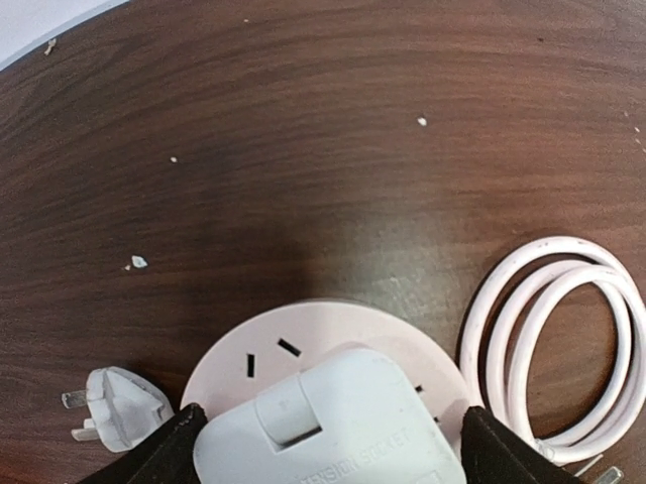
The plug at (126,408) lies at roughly 10.7 centimetres from the camera.
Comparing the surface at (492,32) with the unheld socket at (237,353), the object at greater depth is the surface at (492,32).
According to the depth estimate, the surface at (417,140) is 13.7 centimetres from the camera.
